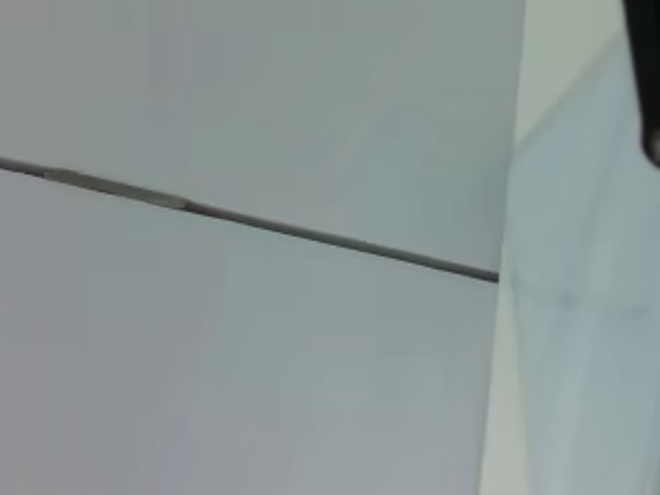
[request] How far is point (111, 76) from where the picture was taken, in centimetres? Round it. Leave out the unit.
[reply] 43
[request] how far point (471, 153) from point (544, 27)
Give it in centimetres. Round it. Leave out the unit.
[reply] 5
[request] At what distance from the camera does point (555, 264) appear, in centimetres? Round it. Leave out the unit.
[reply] 45
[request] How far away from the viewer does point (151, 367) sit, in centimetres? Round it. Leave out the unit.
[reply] 43
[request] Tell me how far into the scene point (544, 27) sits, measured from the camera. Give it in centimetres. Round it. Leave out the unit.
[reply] 48
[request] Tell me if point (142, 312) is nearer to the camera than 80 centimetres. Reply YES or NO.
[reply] YES.
